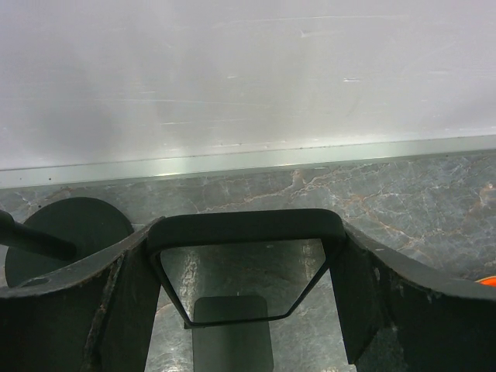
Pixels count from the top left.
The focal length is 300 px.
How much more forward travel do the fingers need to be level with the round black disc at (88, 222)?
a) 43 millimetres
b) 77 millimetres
b

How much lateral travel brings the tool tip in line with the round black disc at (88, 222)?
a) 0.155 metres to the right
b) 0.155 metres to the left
b

